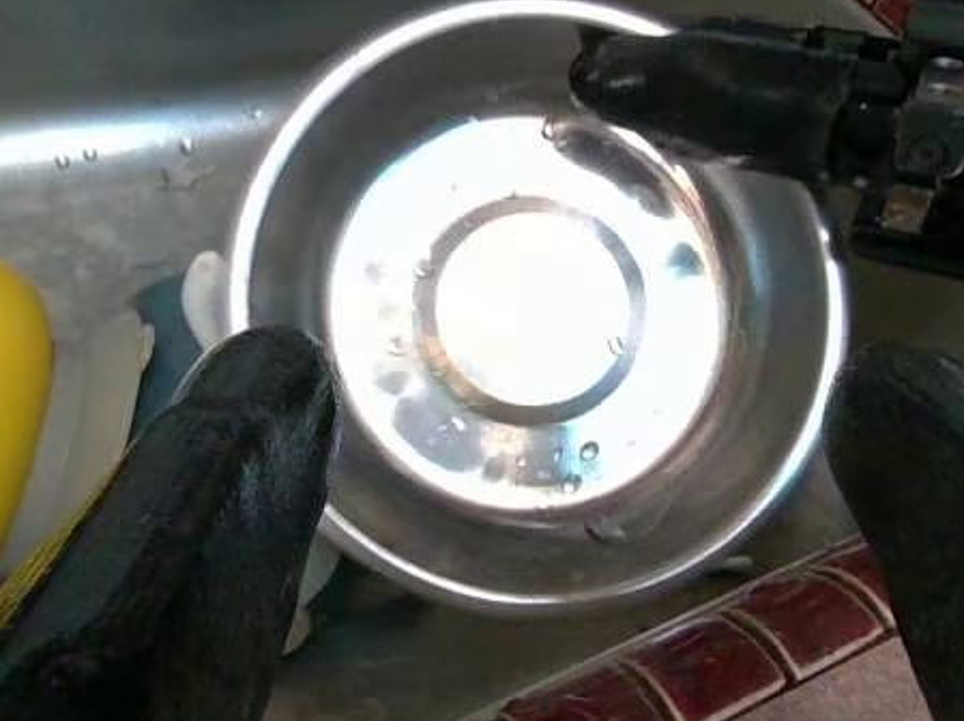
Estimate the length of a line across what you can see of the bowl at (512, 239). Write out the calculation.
Physical span ≈ 13.4 cm
Edges: (413, 20), (669, 585)
Apparent span = sqrt((669 - 413)^2 + (585 - 20)^2) = 620 px
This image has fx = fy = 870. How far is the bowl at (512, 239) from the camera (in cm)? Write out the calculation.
Distance = focal length * physical span / apparent span = 870 * 13.4 / 620 = 18.8 cm
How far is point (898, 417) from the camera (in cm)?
8.7
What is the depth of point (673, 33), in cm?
20.0
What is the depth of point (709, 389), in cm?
20.9
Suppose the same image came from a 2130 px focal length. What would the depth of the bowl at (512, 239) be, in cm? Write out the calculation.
Distance = focal length * physical span / apparent span = 2130 * 13.4 / 620 = 46.0 cm
